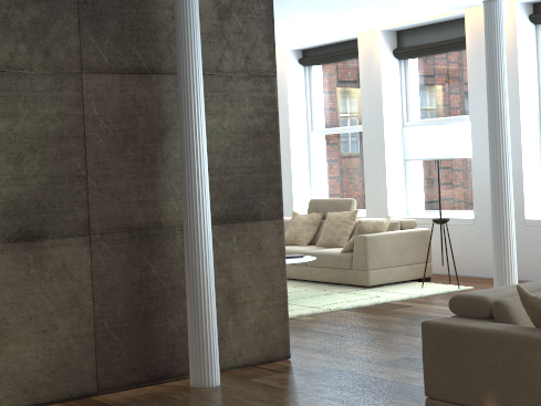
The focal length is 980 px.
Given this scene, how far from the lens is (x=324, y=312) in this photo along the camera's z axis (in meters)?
9.11

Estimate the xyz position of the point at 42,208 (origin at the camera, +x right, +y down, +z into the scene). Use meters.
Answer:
(-1.37, 0.03, 5.82)

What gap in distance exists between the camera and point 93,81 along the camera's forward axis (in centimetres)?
603

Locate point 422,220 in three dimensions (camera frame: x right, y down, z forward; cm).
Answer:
(180, 21, 1191)

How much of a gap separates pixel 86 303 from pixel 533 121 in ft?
21.1

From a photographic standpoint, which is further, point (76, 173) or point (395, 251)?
point (395, 251)

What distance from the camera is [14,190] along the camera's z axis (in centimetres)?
571

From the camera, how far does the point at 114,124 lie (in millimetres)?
6121

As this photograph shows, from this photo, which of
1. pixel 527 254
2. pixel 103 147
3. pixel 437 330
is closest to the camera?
pixel 437 330

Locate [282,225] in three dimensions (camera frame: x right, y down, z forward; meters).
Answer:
(0.08, 0.16, 6.95)

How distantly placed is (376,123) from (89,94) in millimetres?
6859

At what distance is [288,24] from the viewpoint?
11.3 meters

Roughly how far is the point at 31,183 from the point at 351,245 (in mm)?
5573

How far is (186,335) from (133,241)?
29.4 inches

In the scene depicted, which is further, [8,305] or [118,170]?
[118,170]

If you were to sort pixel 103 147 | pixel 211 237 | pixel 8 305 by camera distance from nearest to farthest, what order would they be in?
pixel 8 305
pixel 103 147
pixel 211 237

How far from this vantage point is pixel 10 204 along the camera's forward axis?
569 cm

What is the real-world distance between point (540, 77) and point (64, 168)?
658 centimetres

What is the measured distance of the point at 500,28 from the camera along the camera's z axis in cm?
793

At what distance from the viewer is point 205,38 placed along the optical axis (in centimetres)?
654

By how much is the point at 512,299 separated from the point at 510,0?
21.9 ft

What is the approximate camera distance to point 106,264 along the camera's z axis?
6.09 metres

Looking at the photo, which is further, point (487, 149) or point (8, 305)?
point (487, 149)
